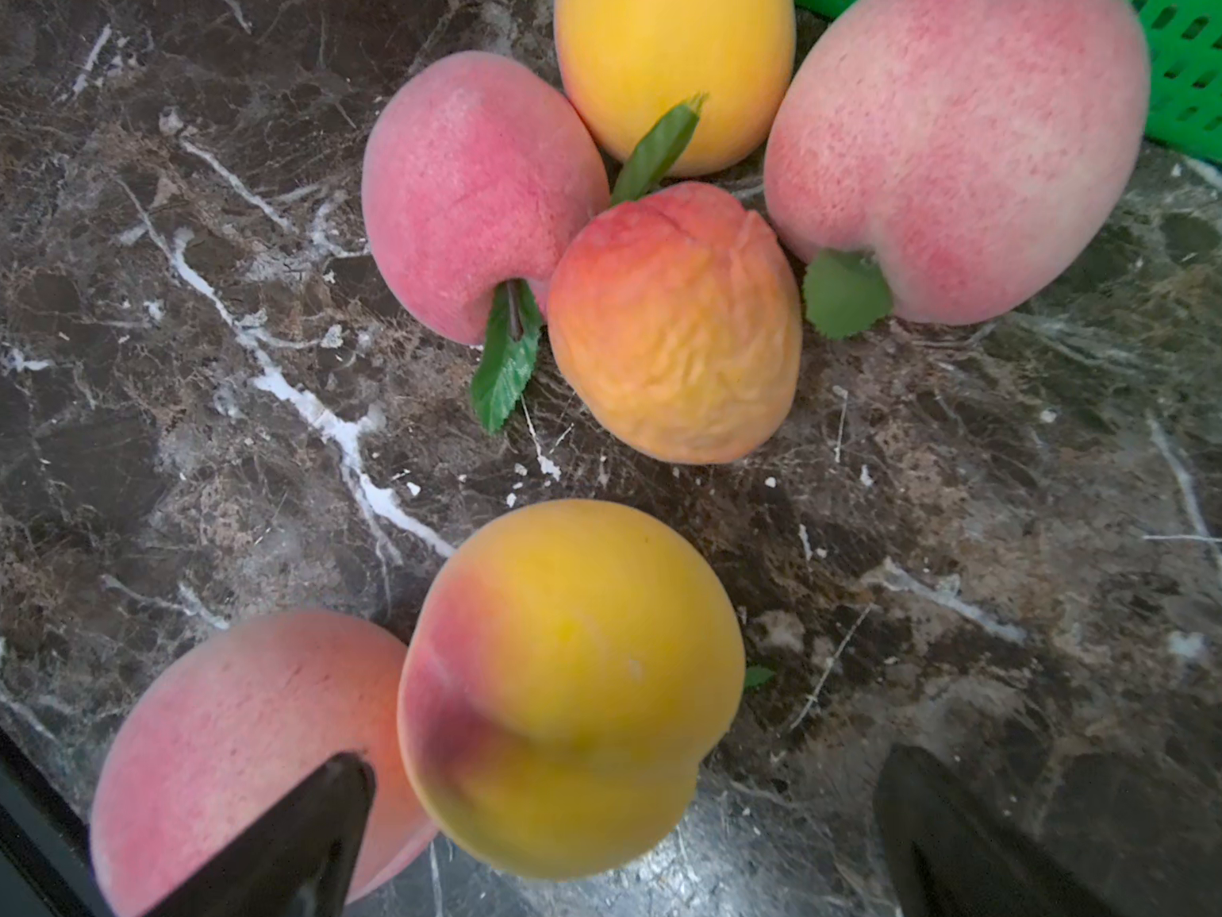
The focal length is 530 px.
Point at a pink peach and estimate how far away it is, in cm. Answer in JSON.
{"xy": [240, 742], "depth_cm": 11.5}
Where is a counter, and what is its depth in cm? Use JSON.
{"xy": [1023, 578], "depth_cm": 15.9}
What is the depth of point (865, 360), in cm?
17.9
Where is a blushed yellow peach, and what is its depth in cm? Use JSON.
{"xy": [570, 683], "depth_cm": 10.0}
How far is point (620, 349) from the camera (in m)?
0.129
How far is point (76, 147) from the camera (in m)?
0.264
